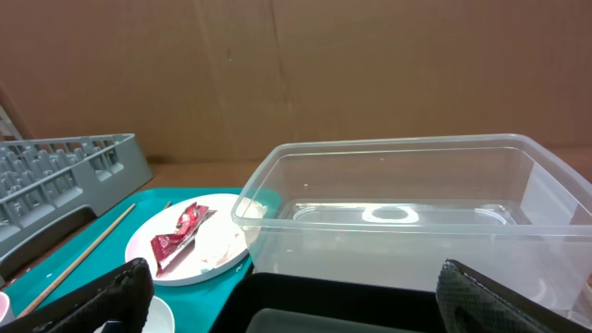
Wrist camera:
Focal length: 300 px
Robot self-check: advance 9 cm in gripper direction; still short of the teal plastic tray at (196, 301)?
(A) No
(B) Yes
(B) Yes
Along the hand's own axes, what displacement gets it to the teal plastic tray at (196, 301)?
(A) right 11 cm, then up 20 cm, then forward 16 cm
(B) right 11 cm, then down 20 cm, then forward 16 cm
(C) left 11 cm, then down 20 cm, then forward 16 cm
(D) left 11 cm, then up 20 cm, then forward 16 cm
(C) left 11 cm, then down 20 cm, then forward 16 cm
